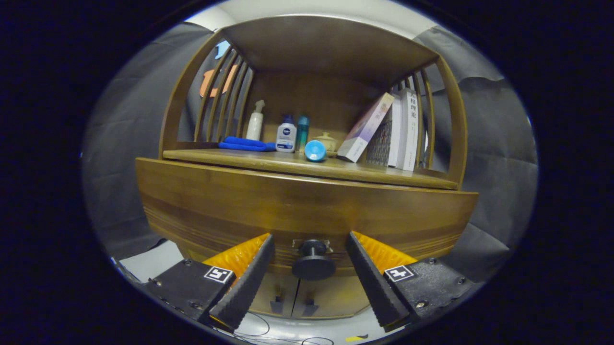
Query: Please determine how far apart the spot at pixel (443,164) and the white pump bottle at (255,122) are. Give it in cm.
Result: 99.0
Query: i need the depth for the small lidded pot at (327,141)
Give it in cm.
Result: 43.2
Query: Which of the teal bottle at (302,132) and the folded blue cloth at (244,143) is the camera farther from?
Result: teal bottle
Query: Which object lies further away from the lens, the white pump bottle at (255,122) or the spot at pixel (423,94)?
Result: white pump bottle at (255,122)
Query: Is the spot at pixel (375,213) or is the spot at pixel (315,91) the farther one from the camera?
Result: spot at pixel (315,91)
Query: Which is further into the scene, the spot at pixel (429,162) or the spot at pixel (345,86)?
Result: spot at pixel (345,86)
